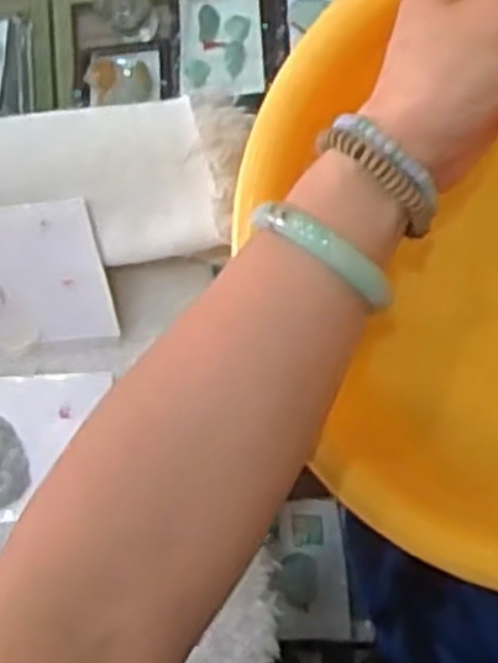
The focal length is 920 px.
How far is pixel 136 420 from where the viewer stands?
0.33 metres

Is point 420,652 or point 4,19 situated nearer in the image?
point 420,652

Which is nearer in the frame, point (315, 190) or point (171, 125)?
point (315, 190)

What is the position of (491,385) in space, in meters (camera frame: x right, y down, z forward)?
(0.122, 0.027, 0.469)

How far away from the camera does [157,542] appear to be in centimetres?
32.5

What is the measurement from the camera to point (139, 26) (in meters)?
0.61

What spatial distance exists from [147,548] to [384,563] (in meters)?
0.18

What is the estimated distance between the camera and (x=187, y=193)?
44.3 centimetres

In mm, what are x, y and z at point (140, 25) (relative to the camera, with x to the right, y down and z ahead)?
(-73, -204, 609)

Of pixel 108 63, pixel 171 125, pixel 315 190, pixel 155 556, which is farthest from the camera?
pixel 108 63

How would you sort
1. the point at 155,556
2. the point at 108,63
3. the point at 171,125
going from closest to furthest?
the point at 155,556
the point at 171,125
the point at 108,63

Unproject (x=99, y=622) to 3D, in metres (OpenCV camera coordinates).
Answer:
(-0.051, 0.098, 0.313)

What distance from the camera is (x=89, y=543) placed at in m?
0.32

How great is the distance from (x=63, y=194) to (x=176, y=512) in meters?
0.19

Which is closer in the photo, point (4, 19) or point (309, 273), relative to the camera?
point (309, 273)

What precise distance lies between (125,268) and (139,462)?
0.16 m

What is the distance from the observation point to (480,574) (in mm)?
384

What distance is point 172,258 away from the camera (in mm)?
460

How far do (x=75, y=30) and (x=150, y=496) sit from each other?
0.42 metres

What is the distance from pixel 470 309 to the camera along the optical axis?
47.3cm

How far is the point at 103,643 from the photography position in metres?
0.31

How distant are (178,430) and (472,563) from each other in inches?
5.68

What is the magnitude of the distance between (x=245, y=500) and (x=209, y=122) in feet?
0.62
